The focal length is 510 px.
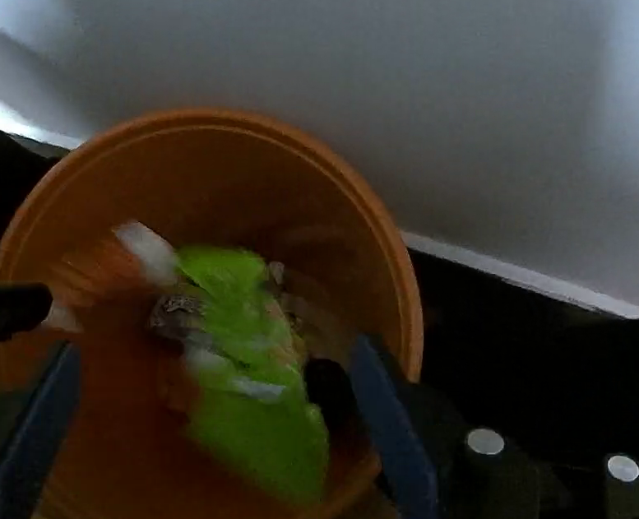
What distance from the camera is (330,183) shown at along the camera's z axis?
0.26 metres

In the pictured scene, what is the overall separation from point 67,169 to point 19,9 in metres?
0.10

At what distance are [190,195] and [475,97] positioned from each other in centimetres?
20.7

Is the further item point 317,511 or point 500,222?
point 500,222

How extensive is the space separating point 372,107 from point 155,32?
0.11 metres

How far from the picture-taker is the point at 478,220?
32.2 cm

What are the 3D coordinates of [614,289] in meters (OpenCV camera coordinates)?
(0.227, 0.027, 0.338)

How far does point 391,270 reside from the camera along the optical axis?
23.5 cm

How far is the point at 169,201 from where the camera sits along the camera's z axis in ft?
1.09

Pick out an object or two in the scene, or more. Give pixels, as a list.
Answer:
- green wrapper [252,372]

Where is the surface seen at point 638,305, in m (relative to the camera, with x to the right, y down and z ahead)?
(0.257, 0.041, 0.345)

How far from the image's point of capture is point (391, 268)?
0.23 meters

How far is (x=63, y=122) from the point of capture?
1.313 ft

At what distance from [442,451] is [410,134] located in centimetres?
19.2

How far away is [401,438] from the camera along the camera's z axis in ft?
0.30

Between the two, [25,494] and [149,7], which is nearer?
[25,494]

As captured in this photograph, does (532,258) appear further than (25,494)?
Yes

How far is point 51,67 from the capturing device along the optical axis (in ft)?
0.96
